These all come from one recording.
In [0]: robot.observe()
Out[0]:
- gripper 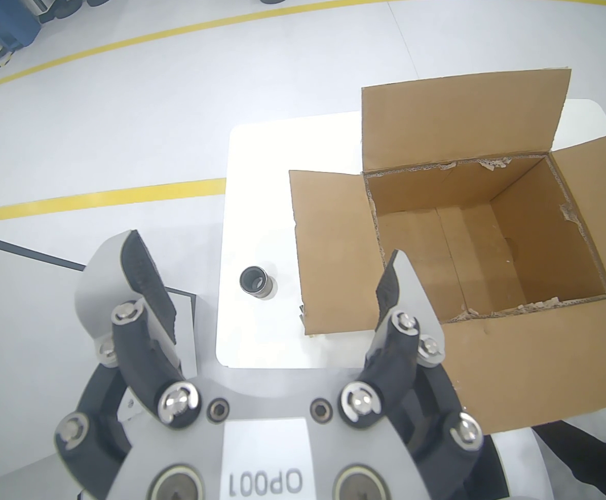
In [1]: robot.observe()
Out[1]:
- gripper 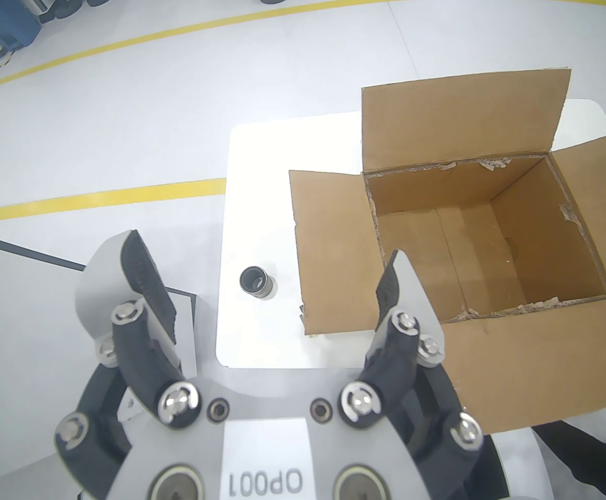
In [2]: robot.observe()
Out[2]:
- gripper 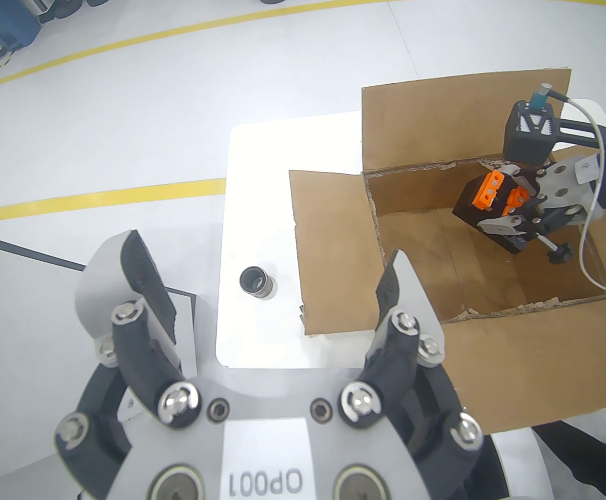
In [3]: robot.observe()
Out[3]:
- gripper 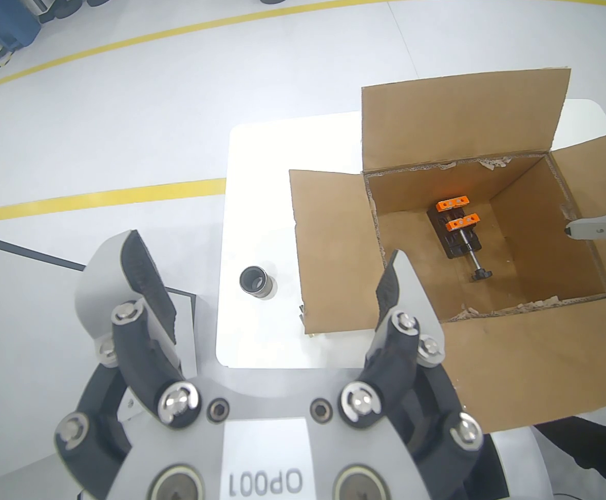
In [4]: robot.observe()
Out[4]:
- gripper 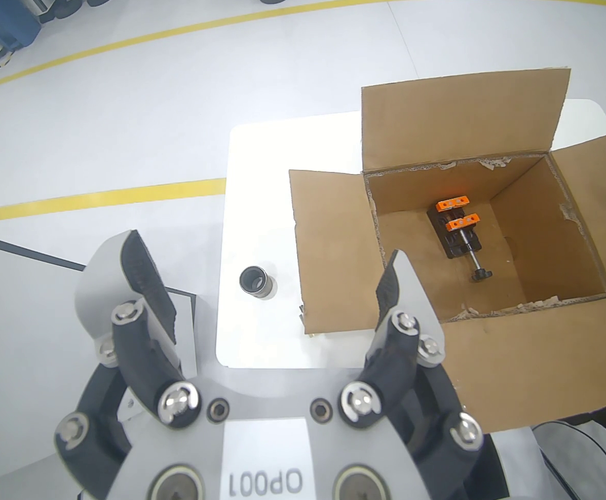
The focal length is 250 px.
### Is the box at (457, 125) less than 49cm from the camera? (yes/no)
Yes

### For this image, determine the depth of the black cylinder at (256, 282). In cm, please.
44

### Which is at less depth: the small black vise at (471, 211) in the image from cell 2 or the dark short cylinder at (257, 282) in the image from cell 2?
small black vise

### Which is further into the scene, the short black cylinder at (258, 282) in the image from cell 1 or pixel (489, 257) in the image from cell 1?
pixel (489, 257) in the image from cell 1

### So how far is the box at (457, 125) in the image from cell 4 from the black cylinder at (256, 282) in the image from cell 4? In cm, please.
40

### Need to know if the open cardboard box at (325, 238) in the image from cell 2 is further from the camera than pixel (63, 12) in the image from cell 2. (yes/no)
No

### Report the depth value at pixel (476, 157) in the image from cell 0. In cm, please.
39

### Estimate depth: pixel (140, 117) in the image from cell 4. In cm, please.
143

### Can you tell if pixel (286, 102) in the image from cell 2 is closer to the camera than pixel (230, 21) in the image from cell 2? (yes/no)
Yes

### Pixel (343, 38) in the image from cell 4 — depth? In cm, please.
159

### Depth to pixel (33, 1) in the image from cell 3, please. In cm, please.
168

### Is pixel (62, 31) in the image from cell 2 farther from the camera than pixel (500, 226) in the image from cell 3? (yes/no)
Yes

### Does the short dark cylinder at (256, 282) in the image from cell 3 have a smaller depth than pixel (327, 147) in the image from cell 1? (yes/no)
Yes

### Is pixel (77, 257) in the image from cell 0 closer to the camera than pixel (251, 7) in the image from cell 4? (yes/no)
Yes

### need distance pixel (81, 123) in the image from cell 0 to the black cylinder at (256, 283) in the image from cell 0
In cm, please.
196

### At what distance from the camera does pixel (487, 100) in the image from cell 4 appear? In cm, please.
34

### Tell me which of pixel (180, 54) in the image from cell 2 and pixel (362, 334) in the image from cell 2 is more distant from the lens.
pixel (180, 54) in the image from cell 2

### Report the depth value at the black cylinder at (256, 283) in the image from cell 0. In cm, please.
44

